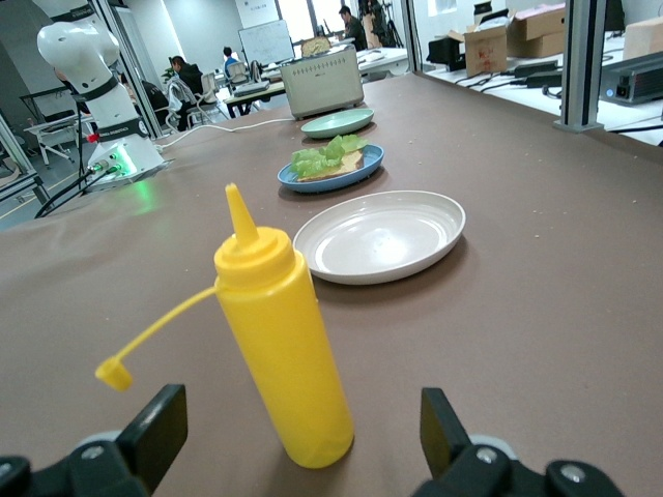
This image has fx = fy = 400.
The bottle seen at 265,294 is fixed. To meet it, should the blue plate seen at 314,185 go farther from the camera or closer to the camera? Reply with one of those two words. closer
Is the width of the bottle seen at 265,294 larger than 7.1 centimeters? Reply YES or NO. NO
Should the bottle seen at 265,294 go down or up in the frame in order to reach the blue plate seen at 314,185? up
